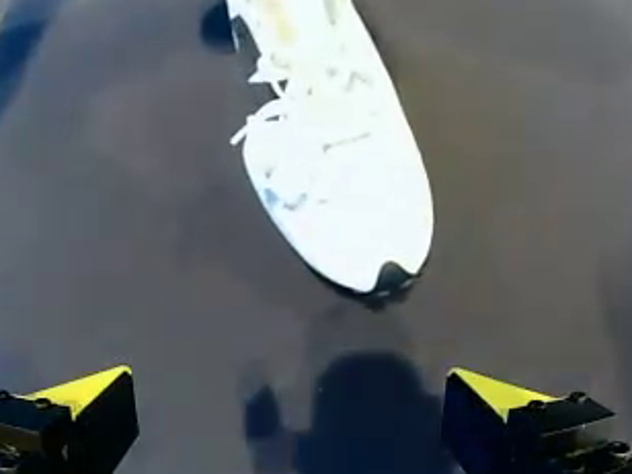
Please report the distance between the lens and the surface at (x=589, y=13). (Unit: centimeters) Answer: 32.0 centimeters
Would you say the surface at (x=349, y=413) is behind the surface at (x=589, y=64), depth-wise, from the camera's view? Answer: no
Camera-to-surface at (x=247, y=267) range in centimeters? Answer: 29.6 centimeters
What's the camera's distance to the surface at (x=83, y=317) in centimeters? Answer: 29.9 centimeters
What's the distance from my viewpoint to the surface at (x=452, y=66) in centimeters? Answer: 31.8 centimeters
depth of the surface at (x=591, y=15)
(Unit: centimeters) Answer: 31.9 centimeters
